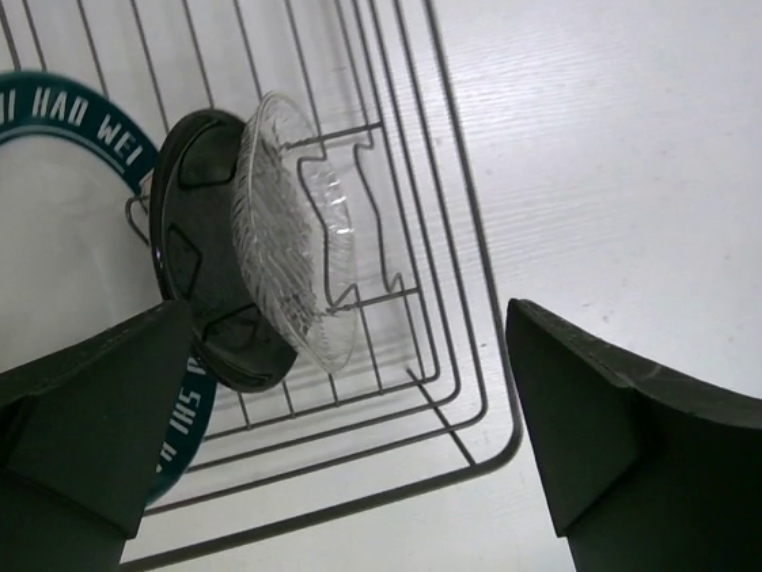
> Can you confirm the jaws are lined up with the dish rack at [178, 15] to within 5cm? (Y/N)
N.
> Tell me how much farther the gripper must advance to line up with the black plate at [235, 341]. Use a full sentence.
The forward offset of the black plate at [235, 341] from the gripper's fingertips along the gripper's pointing direction is 5.6cm.
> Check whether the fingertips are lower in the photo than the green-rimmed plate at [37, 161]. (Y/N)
Y.
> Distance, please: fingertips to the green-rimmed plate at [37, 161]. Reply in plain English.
Straight-line range from the fingertips to the green-rimmed plate at [37, 161]: 17.4cm.
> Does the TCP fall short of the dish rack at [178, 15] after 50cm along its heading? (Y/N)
N.
